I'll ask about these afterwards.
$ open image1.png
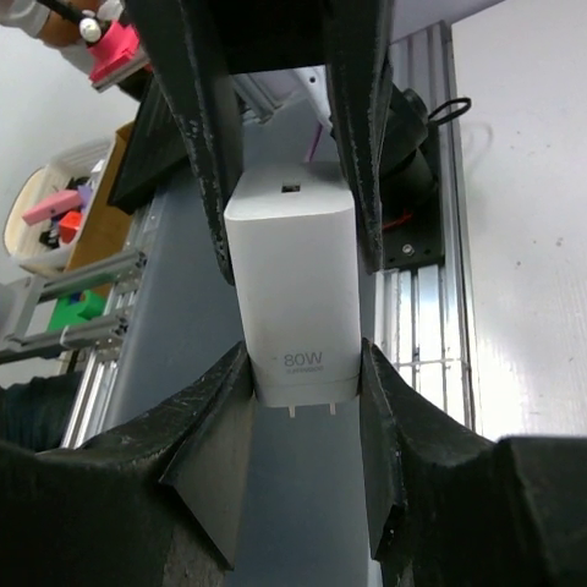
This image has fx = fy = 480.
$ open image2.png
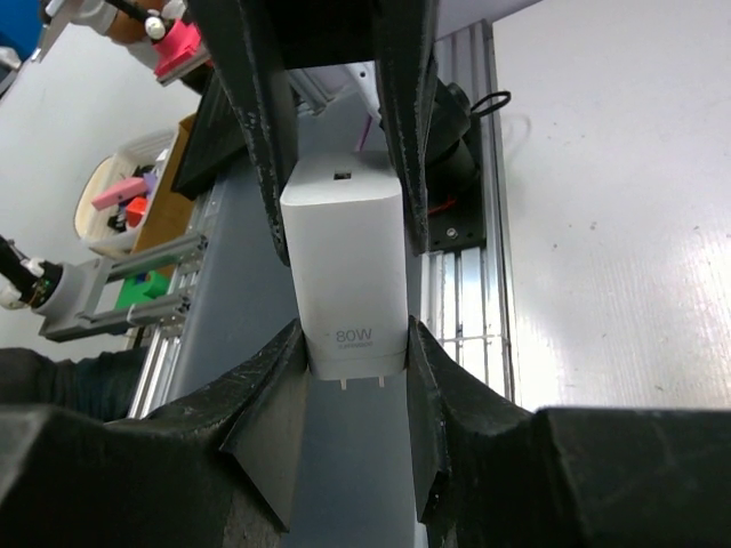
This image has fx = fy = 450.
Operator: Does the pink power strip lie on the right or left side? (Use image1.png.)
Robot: left
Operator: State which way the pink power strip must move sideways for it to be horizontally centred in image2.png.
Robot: right
